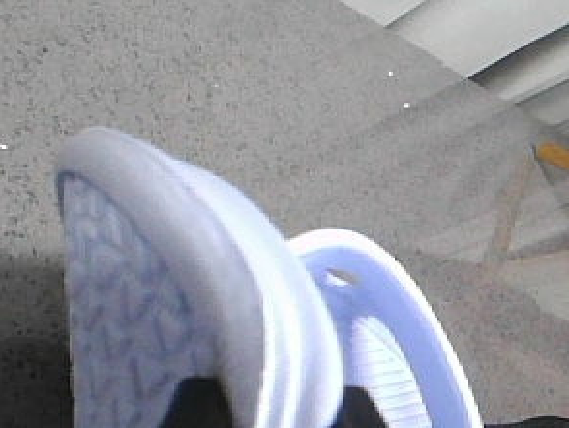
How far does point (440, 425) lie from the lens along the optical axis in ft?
0.829

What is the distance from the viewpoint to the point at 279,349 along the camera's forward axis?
106mm

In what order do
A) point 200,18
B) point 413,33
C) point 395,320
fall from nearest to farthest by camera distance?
point 395,320
point 200,18
point 413,33

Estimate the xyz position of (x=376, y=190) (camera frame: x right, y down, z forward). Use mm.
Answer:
(58, -15, 598)

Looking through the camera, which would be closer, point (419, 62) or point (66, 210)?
point (66, 210)

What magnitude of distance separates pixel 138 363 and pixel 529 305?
65.9cm

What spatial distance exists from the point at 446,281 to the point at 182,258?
0.530 meters

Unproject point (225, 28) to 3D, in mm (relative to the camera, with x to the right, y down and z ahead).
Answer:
(-32, -100, 511)

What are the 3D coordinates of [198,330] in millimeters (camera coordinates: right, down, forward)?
(-10, 14, 116)

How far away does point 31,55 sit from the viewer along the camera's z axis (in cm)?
36.7

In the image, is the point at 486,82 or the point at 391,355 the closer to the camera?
the point at 391,355

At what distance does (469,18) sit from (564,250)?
10.40 inches

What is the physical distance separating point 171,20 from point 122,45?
0.051 m

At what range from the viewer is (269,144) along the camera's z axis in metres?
0.504

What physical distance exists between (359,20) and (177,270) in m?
0.597

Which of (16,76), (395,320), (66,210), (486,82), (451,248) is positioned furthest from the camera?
(486,82)

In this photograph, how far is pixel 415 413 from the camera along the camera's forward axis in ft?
0.889

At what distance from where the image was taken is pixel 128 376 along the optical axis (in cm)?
14.2

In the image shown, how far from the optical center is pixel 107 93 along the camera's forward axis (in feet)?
1.311

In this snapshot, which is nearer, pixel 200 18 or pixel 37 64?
pixel 37 64

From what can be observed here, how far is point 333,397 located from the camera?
108 mm

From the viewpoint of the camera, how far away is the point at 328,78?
0.602 meters
